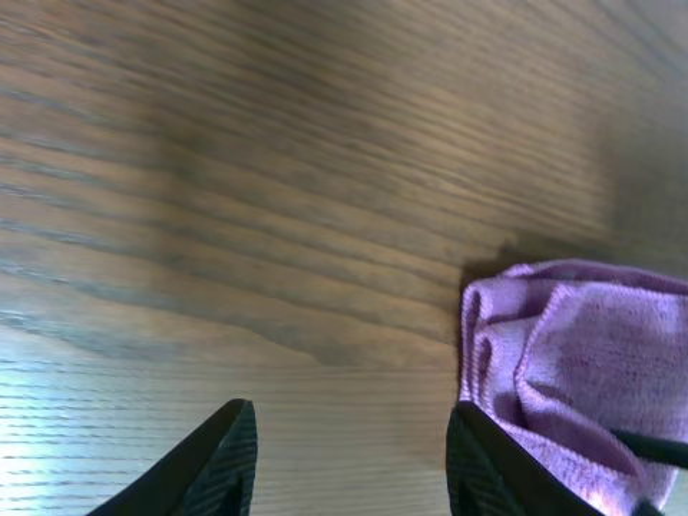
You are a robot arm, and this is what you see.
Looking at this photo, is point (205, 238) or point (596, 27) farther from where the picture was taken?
Of the pair point (205, 238) and point (596, 27), the one farther out is point (596, 27).
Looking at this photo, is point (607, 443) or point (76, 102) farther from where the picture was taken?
Of the pair point (607, 443) and point (76, 102), the one farther out is point (607, 443).
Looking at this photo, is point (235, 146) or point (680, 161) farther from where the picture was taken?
Of the pair point (235, 146) and point (680, 161), the one farther out is point (680, 161).
